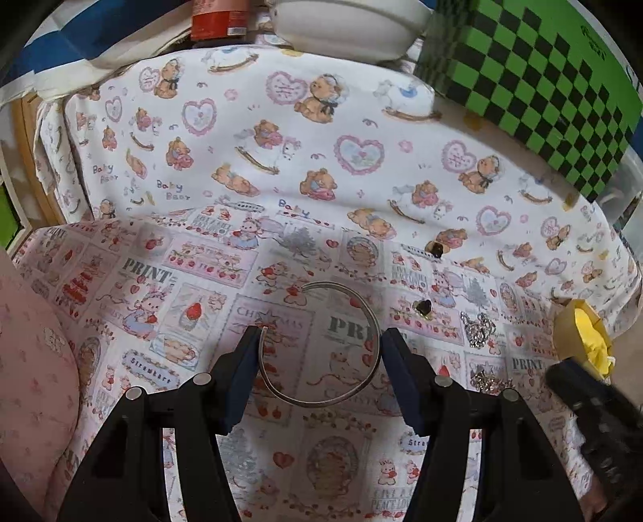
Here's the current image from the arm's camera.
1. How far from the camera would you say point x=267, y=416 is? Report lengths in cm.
Somewhere near 11.3 cm.
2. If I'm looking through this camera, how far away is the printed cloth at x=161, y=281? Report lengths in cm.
15.5 cm from the camera.
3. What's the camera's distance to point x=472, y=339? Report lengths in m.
It's 0.170 m away.
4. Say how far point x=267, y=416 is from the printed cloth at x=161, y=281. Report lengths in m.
It's about 0.120 m.
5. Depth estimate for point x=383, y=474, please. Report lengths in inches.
Depth: 3.8 in.
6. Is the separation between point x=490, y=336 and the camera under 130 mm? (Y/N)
N.
